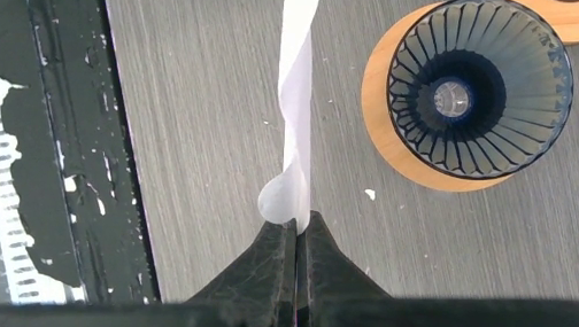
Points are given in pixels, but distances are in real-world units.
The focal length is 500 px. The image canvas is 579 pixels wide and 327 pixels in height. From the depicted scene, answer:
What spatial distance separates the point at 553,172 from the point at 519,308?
409 millimetres

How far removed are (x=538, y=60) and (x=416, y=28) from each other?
0.070 meters

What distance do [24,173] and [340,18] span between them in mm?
300

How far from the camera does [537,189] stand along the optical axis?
1.292 ft

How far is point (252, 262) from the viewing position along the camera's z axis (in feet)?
0.327

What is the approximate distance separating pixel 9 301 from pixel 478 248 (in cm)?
40.5

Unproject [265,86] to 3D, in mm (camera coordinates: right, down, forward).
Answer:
(-19, -64, 413)

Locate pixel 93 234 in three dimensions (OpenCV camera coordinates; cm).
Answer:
(-16.8, 6.1, 43.4)

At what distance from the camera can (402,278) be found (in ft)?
1.338

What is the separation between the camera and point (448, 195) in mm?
401

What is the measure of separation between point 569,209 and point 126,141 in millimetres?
371

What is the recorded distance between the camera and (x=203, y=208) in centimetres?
42.3

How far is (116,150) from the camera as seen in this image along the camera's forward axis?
429 millimetres

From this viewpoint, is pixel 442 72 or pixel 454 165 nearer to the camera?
pixel 454 165

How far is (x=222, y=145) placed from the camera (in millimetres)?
420

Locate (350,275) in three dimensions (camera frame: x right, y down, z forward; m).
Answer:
(0.011, 0.021, 0.092)

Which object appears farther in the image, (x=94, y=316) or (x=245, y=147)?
(x=245, y=147)

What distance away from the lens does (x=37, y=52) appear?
431mm

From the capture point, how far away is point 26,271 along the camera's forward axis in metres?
0.440

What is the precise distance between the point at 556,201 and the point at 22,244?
1.484 ft

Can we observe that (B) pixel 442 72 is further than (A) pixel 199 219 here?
No

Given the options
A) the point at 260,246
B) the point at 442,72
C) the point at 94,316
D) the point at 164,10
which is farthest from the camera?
the point at 164,10

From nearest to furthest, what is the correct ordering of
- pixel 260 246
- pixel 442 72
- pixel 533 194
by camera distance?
pixel 260 246 → pixel 442 72 → pixel 533 194
